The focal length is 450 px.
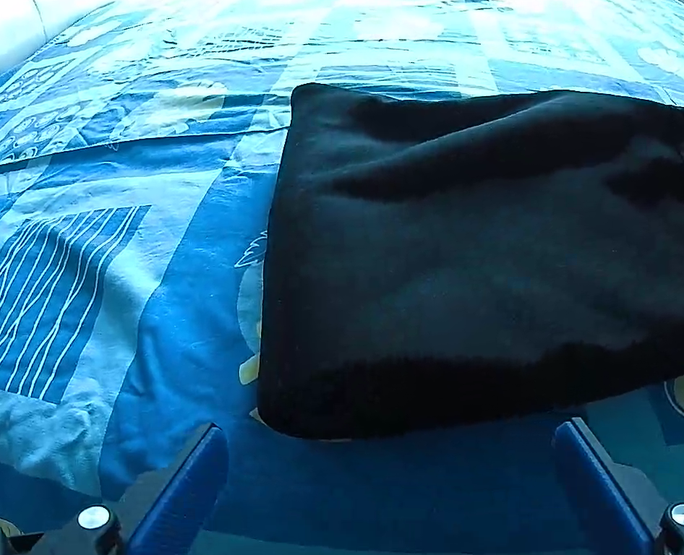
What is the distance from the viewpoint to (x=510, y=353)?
15.3 centimetres

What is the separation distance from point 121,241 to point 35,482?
0.163 meters

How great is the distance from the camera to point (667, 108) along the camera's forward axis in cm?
23.3

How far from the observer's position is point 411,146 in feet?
0.817

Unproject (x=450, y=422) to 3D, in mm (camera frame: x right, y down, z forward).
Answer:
(40, 54, 158)

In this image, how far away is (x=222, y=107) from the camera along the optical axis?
39.9cm

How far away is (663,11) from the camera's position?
2.735 ft

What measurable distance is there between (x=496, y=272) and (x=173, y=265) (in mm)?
180

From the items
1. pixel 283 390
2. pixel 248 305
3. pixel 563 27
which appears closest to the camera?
pixel 283 390

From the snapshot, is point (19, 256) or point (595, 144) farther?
point (19, 256)

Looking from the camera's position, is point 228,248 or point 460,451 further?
point 228,248

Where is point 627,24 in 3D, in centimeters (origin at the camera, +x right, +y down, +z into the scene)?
(53.7, -51.2, 63.6)

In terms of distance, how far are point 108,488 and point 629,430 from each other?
0.795ft

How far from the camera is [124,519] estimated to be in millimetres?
70

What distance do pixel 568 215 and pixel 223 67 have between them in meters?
0.440

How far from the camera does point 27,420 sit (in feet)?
0.624

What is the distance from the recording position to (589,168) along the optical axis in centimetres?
22.6
